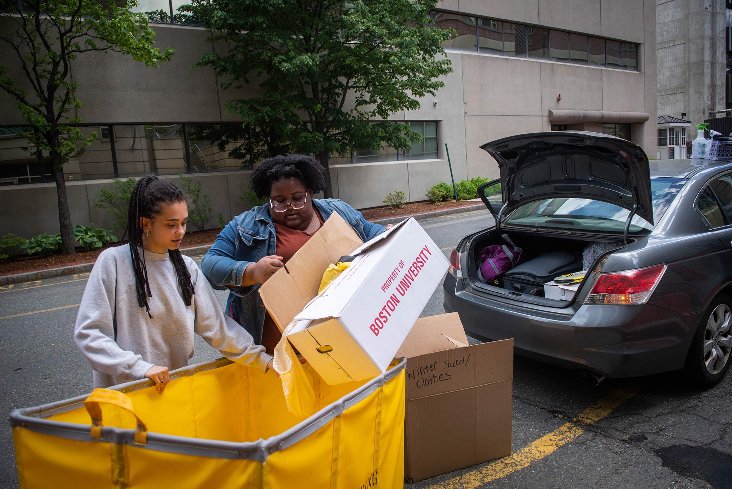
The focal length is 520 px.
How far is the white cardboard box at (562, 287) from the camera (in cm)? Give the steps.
Opposite edges: (543, 284), (585, 275)
True size: about 27.6 cm
Size in the image = sqrt((585 - 543)^2 + (284 - 275)^2) = 43 px
Distance = focal length * true size / size in the image = 520 * 27.6 / 43 = 333.8 cm
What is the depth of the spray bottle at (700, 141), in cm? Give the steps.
Opposite edges: (702, 123), (697, 158)
True size: about 32.7 cm
Size in the image = sqrt((702 - 697)^2 + (158 - 123)^2) = 35 px
Distance = focal length * true size / size in the image = 520 * 32.7 / 35 = 485.8 cm
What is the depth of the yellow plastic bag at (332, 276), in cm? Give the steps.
Opposite edges: (318, 292), (350, 262)
True size: about 18.2 cm
Size in the image = sqrt((350 - 318)^2 + (292 - 262)^2) = 44 px
Distance = focal length * true size / size in the image = 520 * 18.2 / 44 = 215.1 cm
